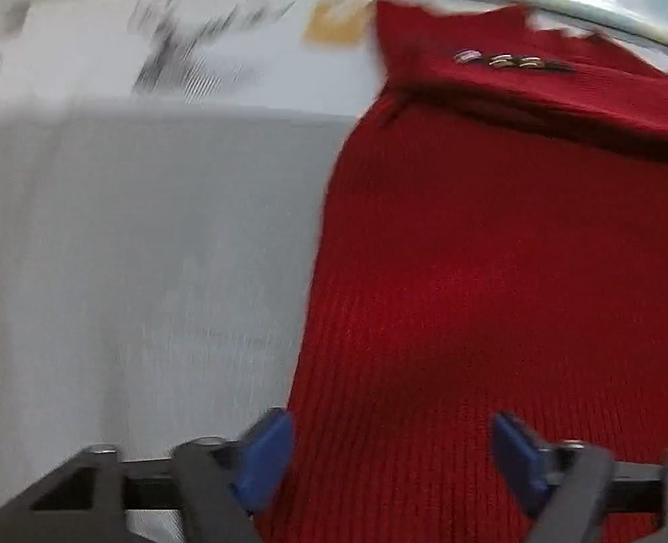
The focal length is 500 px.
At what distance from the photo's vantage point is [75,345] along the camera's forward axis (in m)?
0.26

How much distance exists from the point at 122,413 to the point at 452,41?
1.396ft

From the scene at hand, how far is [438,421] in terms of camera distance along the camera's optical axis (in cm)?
23.0

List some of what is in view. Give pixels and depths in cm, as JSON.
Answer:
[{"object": "small dark red knit garment", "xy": [577, 267], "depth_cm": 30.0}]

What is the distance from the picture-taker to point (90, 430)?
228 millimetres

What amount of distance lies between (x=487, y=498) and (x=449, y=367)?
0.233 feet

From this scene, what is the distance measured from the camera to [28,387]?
0.24m

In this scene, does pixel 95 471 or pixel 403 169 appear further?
pixel 403 169

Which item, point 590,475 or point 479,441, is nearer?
point 590,475

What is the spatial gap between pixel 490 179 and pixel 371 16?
0.837 ft

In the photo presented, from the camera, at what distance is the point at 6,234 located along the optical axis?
0.990 feet

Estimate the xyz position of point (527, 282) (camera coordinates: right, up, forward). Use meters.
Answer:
(0.118, -0.006, 0.289)

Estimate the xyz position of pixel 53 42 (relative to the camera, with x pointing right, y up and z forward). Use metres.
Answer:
(-0.330, 0.264, 0.466)

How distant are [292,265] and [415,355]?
9.7 centimetres

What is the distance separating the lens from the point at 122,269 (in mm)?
293

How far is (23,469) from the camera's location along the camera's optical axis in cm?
20.9

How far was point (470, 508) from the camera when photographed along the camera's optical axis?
200mm
